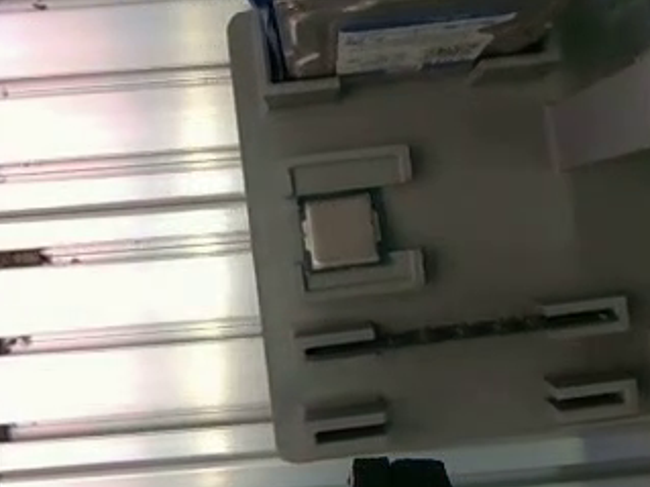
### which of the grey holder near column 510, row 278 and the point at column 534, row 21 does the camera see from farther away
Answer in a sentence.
The grey holder near column 510, row 278 is deeper.

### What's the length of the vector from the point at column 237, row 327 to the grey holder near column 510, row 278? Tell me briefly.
Somewhere around 0.127 m.

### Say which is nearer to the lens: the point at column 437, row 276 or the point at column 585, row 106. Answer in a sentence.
It looks like the point at column 585, row 106 is nearer.

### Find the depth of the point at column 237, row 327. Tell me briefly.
Roughly 0.378 m.

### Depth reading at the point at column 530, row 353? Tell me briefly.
Approximately 0.370 m.

